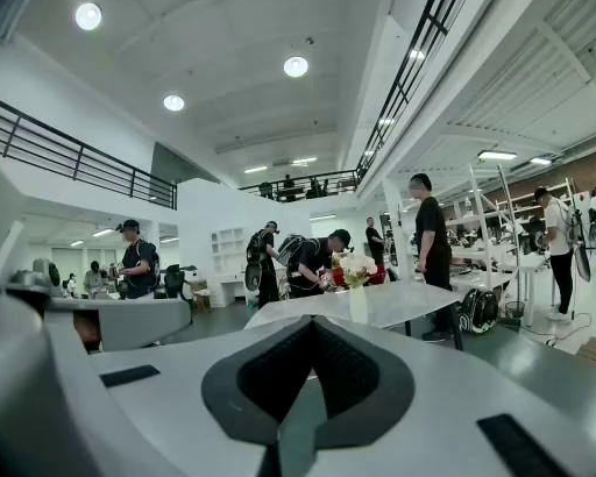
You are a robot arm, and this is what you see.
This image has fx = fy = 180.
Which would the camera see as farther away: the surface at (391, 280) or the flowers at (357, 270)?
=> The surface at (391, 280)
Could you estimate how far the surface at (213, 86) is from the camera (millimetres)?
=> About 3925 millimetres
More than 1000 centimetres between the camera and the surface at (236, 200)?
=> No
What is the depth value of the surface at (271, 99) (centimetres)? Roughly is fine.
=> About 478 centimetres
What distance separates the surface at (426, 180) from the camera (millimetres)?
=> About 1537 millimetres
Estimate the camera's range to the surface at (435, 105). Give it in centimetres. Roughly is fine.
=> About 135 centimetres
